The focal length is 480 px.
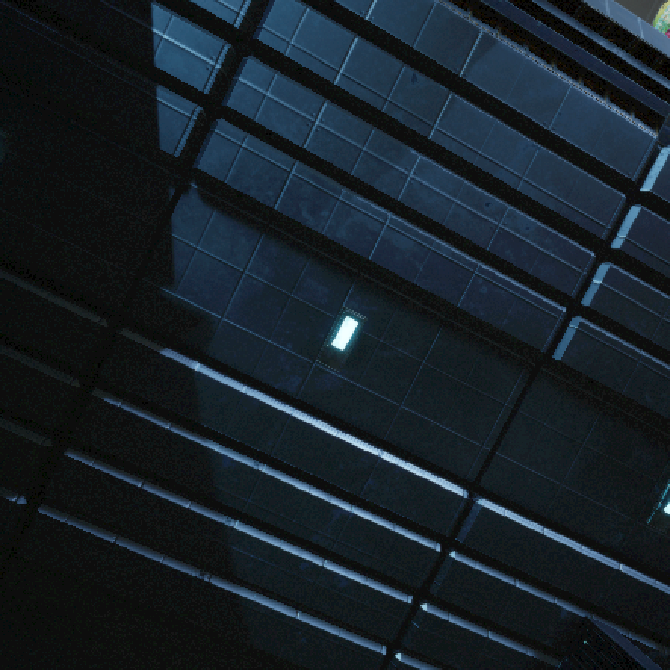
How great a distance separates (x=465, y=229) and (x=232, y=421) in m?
4.38

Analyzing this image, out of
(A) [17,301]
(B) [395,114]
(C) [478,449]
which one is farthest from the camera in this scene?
(C) [478,449]

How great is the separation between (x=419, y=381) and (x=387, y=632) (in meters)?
3.99

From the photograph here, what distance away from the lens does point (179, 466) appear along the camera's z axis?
6.74m

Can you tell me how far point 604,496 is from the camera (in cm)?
808

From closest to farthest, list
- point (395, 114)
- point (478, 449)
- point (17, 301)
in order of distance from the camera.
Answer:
point (17, 301) → point (395, 114) → point (478, 449)

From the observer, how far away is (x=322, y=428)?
279 inches

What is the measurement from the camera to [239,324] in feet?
23.1

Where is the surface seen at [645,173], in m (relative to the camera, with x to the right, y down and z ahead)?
(4.67, -2.40, 7.98)

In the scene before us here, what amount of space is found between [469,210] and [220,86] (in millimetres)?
3883

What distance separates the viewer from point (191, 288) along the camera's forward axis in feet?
22.7

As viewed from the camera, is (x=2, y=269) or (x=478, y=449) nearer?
(x=2, y=269)

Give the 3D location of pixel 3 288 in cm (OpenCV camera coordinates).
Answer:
(-449, -62, 631)

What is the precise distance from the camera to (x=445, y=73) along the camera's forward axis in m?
7.28

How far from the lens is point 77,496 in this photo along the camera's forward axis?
6509 millimetres

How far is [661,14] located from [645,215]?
44859 millimetres

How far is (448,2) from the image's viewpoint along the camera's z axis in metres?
7.70

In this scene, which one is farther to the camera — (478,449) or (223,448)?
(478,449)

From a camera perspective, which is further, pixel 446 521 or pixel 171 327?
pixel 446 521

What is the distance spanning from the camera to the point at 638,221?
778cm

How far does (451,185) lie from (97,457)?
646 cm

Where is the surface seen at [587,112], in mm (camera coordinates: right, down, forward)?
(3606, -3154, 7597)

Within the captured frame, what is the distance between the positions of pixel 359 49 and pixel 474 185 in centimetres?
245
